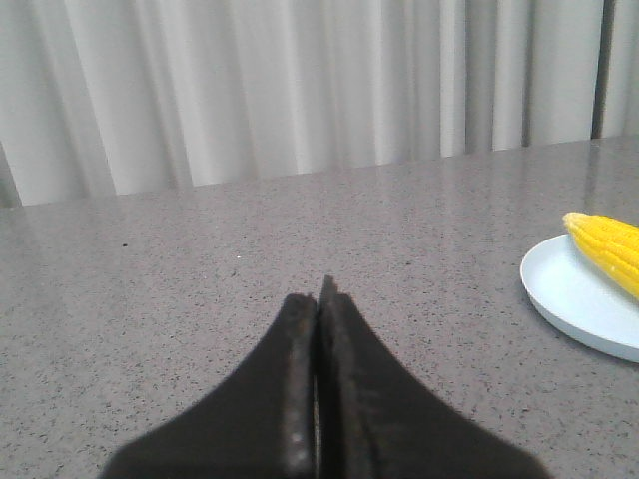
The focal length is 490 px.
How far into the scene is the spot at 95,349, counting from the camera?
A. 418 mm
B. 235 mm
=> A.
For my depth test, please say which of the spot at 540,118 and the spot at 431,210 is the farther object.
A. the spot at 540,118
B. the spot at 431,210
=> A.
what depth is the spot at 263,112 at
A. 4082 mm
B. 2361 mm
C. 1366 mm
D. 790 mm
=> D.
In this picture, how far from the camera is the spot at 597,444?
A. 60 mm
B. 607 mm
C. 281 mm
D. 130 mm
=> C.
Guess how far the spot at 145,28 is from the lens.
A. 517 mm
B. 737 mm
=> B.
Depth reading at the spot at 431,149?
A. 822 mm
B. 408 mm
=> A.
